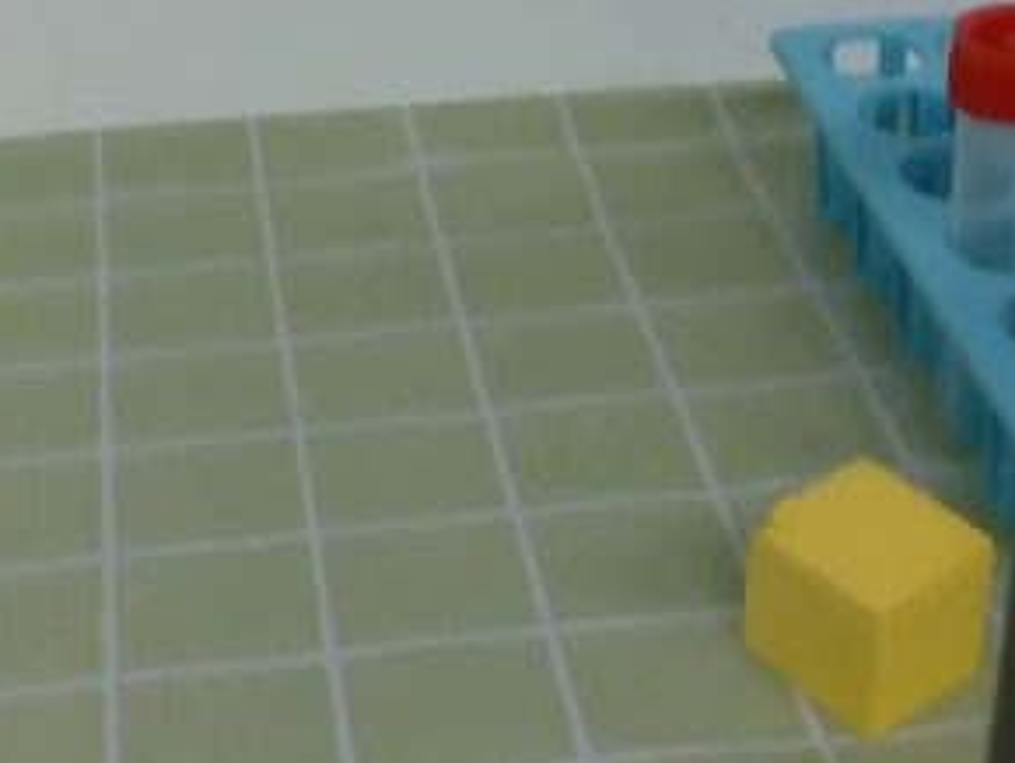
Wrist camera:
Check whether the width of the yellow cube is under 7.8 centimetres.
Yes.

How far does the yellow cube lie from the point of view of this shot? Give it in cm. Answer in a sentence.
The distance from the camera to the yellow cube is 43.5 centimetres.

